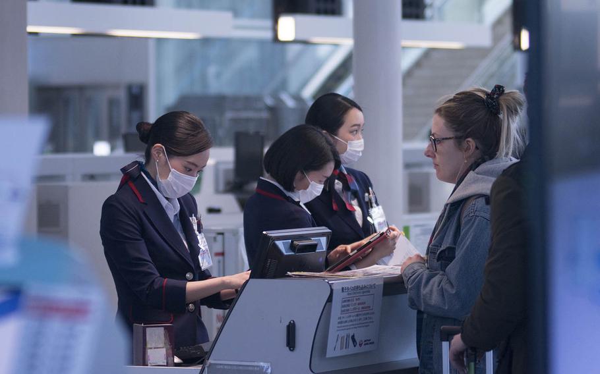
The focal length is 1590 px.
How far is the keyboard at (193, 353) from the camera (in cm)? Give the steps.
Edges: (174, 356), (208, 350)
True size: about 10.9 cm
Apparent size = sqrt((208 - 174)^2 + (356 - 350)^2) = 35 px
Distance from the camera = focal length * true size / apparent size = 1590 * 10.9 / 35 = 495.2 cm
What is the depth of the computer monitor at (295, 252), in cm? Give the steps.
Edges: (255, 257), (327, 252)
True size: about 22.4 cm
Apparent size = sqrt((327 - 255)^2 + (257 - 252)^2) = 72 px
Distance from the camera = focal length * true size / apparent size = 1590 * 22.4 / 72 = 494.7 cm
